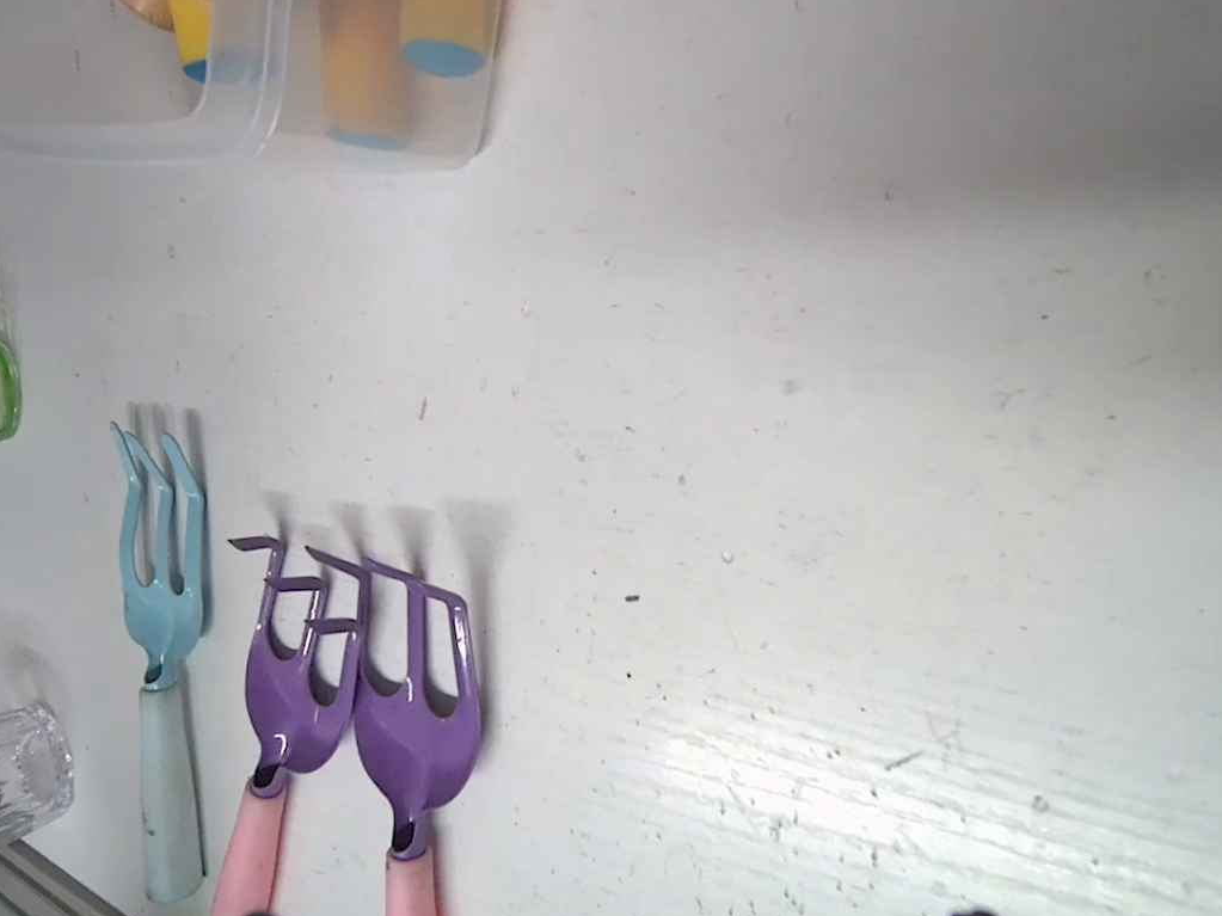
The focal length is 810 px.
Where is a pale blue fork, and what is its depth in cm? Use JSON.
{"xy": [157, 603], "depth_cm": 39.1}
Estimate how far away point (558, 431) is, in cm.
25.8
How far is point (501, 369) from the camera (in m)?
0.268
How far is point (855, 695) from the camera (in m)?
0.216
